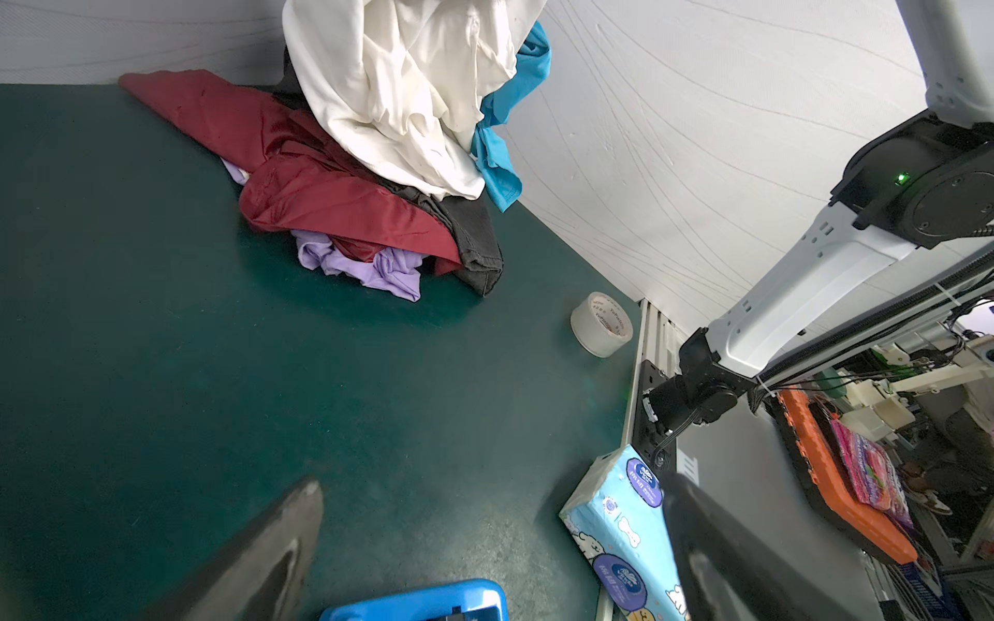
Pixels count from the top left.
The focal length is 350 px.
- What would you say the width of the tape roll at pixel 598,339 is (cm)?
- For the tape roll at pixel 598,339, the width is 9.2 centimetres.
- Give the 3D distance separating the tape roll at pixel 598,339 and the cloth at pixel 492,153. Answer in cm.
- The tape roll at pixel 598,339 and the cloth at pixel 492,153 sit about 31.8 centimetres from each other.
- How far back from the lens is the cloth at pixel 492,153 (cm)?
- The depth of the cloth at pixel 492,153 is 48.8 centimetres.
